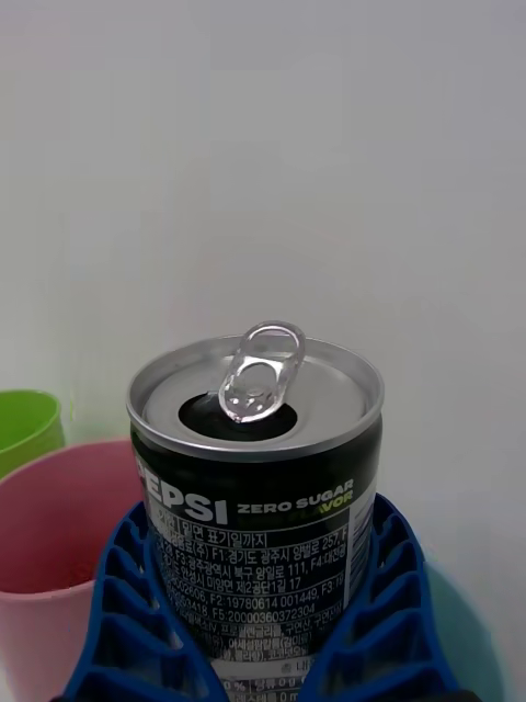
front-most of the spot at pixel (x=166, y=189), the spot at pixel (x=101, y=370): The spot at pixel (x=166, y=189)
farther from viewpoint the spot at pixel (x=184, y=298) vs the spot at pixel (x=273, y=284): The spot at pixel (x=184, y=298)
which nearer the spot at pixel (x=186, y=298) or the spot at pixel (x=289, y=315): The spot at pixel (x=289, y=315)
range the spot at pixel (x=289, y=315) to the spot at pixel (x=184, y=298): 10 cm
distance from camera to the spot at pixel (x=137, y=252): 39 cm
